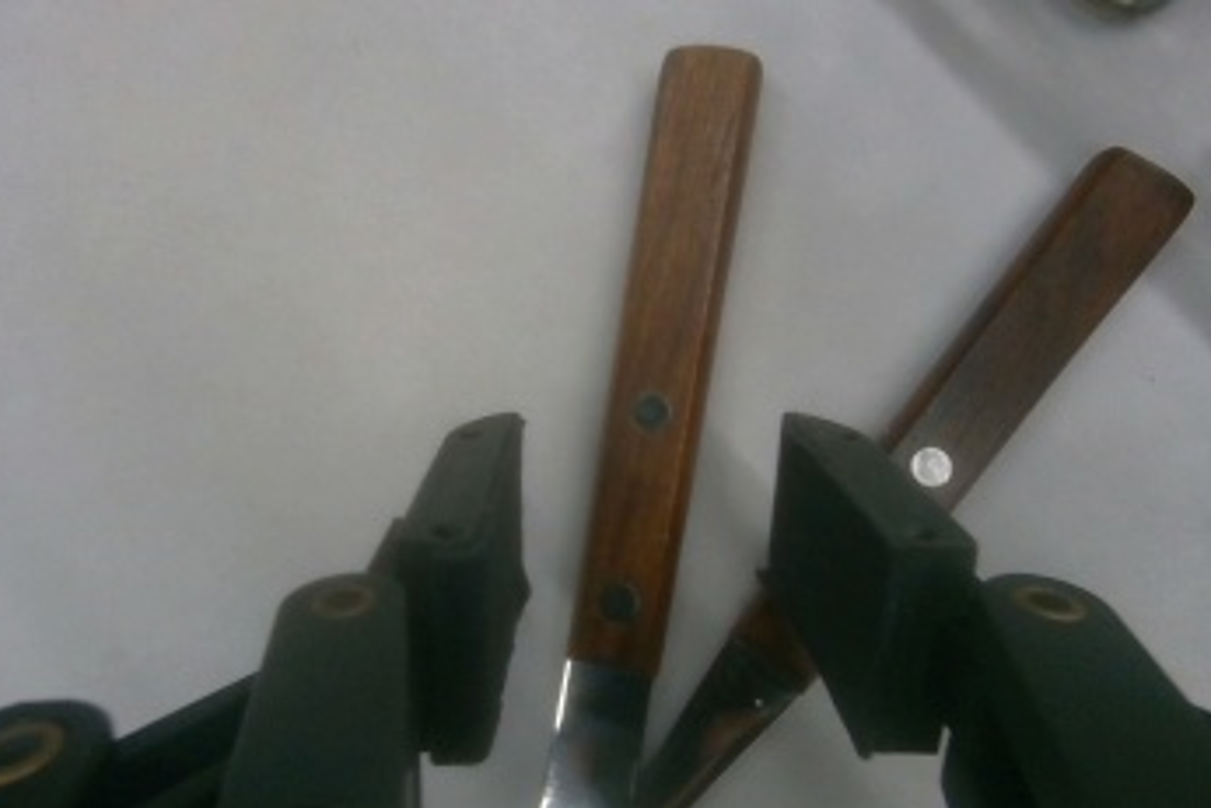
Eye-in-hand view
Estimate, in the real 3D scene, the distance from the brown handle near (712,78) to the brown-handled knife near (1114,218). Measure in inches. 2.6 in
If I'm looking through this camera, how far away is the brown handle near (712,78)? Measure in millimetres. 121 mm
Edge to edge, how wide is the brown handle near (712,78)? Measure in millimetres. 14 mm
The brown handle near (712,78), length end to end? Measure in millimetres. 96 mm
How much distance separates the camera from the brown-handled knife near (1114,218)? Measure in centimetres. 11.5 cm
